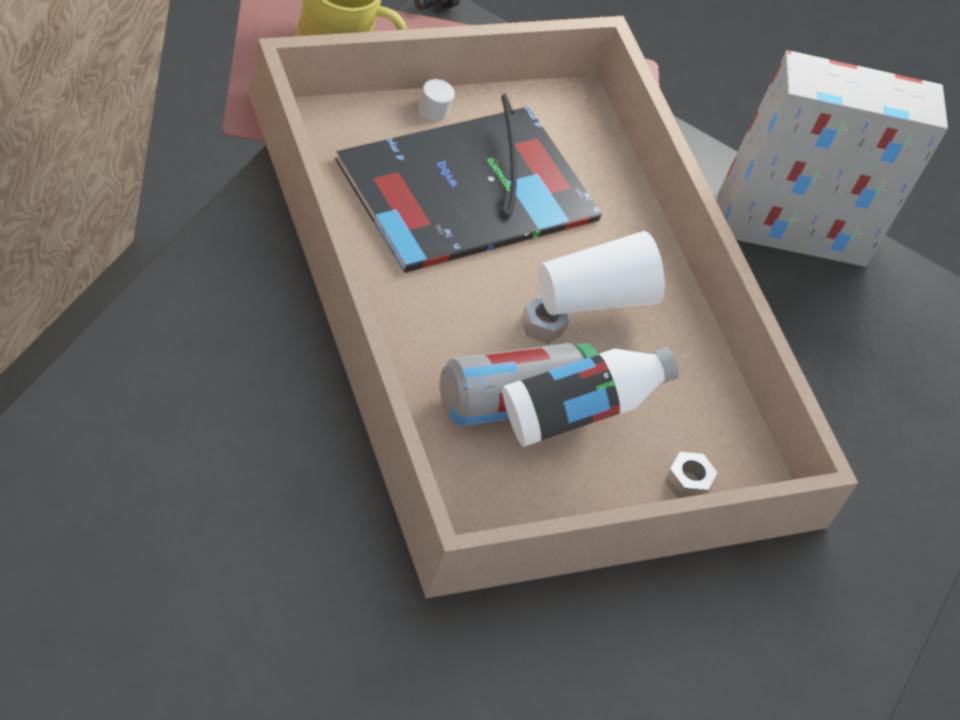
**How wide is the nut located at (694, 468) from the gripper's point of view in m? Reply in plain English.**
0.04 metres or so.

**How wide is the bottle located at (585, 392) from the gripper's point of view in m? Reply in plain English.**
0.06 metres or so.

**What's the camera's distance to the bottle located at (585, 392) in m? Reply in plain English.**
The depth is 1.76 metres.

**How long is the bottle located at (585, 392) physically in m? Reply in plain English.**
Probably 0.16 metres.

